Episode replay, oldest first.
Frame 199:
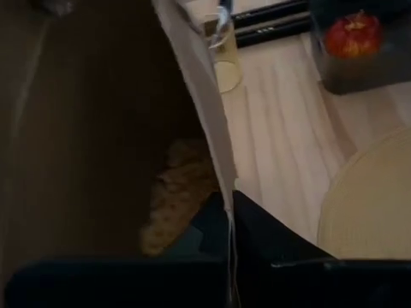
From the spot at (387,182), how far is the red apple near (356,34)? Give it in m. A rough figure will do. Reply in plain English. Around 0.20 meters.
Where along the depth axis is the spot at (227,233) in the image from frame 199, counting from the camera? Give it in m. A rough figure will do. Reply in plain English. Estimated at 0.07 meters.
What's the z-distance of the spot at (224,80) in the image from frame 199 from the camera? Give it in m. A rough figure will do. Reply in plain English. It's about 0.49 meters away.
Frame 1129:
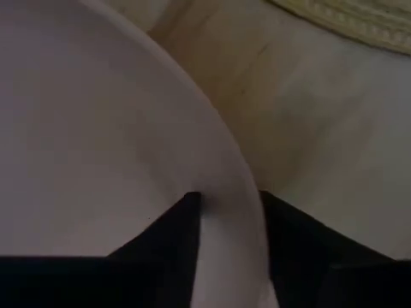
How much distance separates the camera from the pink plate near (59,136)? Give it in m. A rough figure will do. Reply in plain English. 0.11 meters, roughly.
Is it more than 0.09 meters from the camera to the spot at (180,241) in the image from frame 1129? no
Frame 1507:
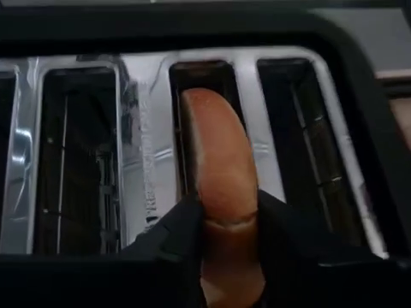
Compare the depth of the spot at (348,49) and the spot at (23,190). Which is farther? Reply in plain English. The spot at (348,49) is deeper.
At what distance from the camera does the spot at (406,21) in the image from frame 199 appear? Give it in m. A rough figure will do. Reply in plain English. The camera is 0.43 meters from the spot at (406,21) in the image from frame 199.
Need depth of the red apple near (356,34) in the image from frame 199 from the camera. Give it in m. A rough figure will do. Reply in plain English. Maybe 0.37 meters.
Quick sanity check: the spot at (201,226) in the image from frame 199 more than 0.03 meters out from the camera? yes
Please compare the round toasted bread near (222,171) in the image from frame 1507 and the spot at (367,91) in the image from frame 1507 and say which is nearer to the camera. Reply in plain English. The round toasted bread near (222,171) in the image from frame 1507 is the nearer one.
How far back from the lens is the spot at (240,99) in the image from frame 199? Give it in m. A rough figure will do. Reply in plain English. Its depth is about 0.48 meters.
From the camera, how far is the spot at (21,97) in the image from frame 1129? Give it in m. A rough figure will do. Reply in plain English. The spot at (21,97) in the image from frame 1129 sits about 0.10 meters away.
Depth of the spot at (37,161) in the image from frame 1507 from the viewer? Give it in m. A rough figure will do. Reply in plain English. Maybe 0.11 meters.
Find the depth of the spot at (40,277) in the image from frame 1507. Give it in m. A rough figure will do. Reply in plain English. 0.03 meters from the camera.
